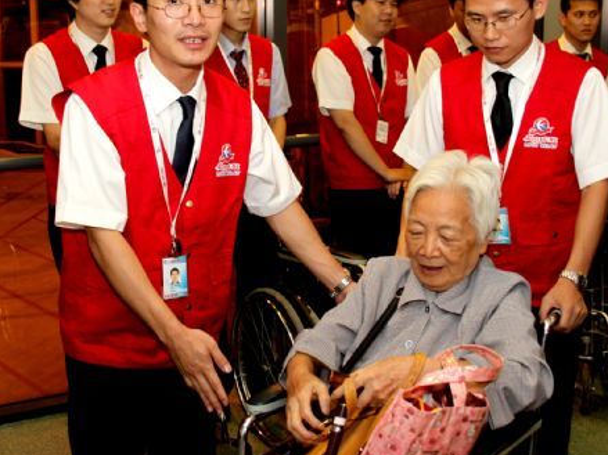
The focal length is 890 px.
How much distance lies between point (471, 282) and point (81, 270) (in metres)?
0.86

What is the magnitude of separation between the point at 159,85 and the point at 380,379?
0.78 metres

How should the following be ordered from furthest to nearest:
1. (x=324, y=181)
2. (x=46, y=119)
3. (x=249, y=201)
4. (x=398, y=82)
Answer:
(x=324, y=181) > (x=398, y=82) > (x=46, y=119) > (x=249, y=201)

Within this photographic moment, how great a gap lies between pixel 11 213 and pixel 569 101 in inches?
200

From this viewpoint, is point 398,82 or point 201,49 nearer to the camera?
point 201,49

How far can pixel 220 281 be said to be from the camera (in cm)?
202

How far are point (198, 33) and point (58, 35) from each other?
5.33 feet

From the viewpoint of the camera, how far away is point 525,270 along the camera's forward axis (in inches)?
95.6

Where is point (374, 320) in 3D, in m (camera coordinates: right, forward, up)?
(0.16, 2.02, -0.21)

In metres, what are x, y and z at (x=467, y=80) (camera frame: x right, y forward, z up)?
(0.46, 2.47, 0.41)

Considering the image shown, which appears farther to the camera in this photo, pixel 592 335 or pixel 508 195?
pixel 592 335

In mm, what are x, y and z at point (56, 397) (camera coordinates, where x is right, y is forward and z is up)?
(-977, 3560, -671)

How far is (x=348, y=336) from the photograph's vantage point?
2.01 metres

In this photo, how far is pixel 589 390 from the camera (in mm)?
3437

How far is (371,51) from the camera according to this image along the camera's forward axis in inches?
153

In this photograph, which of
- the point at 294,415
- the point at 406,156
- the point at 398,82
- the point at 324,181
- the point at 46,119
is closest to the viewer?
the point at 294,415

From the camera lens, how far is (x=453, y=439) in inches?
56.8

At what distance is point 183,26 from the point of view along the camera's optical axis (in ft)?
6.09

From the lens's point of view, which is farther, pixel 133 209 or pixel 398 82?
pixel 398 82

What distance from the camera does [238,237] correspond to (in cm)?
348

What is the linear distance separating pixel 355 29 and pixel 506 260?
178cm

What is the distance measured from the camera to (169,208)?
6.24 feet

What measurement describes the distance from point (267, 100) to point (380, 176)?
565 millimetres
